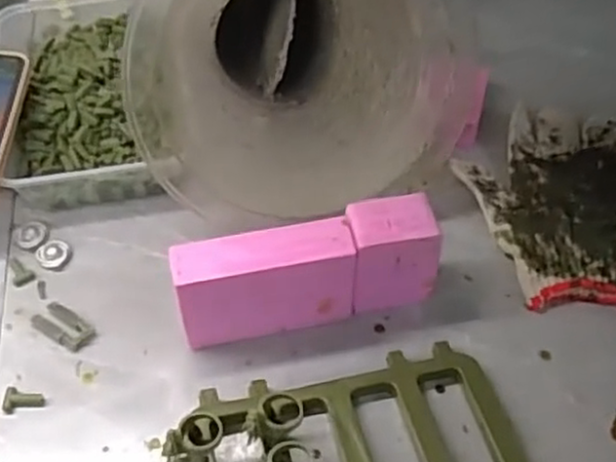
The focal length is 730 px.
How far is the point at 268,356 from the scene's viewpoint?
46.5 cm

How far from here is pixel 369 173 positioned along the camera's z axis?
0.526 metres

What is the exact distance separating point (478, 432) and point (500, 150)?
0.251m

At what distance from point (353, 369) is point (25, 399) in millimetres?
199

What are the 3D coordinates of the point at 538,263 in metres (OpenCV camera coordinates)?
(0.160, 0.023, 0.507)

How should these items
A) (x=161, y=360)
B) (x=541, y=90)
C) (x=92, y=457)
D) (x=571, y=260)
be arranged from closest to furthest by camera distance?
(x=92, y=457) < (x=161, y=360) < (x=571, y=260) < (x=541, y=90)

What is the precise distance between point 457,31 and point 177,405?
29.1cm

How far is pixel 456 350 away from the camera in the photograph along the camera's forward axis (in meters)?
0.464

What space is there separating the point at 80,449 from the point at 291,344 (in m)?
0.143

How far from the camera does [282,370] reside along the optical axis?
45.3cm

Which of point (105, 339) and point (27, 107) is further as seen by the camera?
point (27, 107)

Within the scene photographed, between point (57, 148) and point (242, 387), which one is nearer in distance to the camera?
point (242, 387)

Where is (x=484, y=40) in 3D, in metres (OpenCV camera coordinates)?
(0.162, -0.174, 0.682)

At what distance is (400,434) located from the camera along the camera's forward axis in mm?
428

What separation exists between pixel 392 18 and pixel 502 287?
0.197 meters

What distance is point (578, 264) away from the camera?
0.508 m

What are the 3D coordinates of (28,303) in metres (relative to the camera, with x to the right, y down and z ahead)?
(-0.186, 0.049, 0.485)

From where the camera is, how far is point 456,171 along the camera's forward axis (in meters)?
0.562

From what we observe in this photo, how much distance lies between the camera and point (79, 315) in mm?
479

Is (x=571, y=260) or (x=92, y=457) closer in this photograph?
(x=92, y=457)

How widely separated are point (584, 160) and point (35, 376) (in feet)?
1.429

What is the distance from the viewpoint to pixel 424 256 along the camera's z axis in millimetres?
457

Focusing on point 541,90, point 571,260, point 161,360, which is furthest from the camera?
point 541,90
